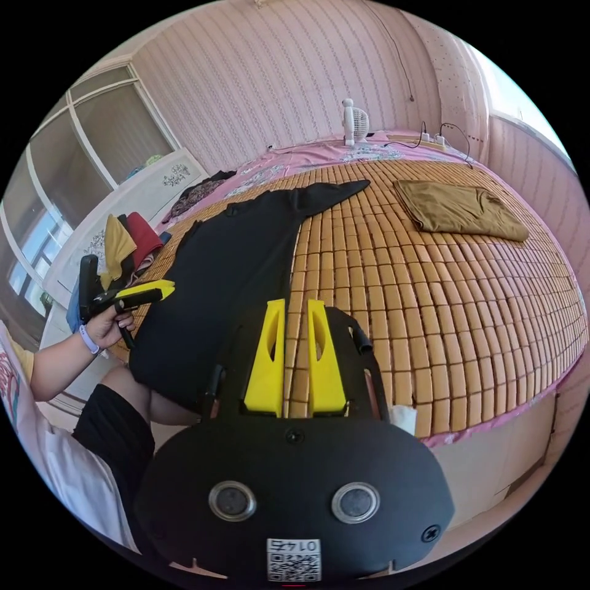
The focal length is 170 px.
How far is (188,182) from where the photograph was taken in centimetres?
133.5

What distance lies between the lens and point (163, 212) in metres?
1.126

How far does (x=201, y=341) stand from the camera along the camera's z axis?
276 millimetres

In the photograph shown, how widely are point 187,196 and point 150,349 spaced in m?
1.300

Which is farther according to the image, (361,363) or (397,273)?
(397,273)

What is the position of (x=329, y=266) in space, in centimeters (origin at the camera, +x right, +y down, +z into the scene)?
(5.8, -5.7, 28.2)

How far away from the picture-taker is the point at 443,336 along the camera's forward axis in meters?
0.166

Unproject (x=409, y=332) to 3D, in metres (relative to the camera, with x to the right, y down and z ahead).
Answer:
(0.144, 0.040, 0.186)

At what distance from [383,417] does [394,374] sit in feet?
0.484

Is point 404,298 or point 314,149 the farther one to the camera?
point 314,149

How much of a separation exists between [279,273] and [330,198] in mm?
270

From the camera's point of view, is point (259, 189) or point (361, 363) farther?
point (259, 189)

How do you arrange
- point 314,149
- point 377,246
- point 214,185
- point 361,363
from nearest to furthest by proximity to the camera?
point 361,363, point 377,246, point 314,149, point 214,185

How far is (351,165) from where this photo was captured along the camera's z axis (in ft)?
1.780

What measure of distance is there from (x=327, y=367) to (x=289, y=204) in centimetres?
48.0

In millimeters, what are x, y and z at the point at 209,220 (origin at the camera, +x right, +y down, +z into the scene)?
(-328, -304, 573)

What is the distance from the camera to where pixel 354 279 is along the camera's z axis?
0.832 feet

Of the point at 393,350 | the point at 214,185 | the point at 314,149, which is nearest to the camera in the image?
the point at 393,350

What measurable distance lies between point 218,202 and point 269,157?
2.524ft

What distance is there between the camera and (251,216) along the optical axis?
19.02 inches

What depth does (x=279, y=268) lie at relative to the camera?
0.309 m

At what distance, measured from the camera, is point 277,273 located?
1.001 ft

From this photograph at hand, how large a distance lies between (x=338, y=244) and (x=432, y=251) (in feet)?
0.561
